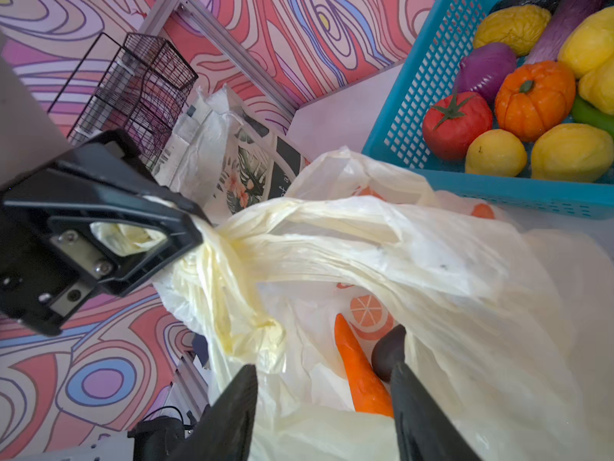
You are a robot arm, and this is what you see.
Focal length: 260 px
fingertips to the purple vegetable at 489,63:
0.38 m.
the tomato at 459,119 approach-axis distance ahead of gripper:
0.26 m.
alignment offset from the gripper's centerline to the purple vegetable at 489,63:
Right by 0.21 m, up by 0.12 m.
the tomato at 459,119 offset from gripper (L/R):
Right by 0.16 m.
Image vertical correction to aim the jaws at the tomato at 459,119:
Up.
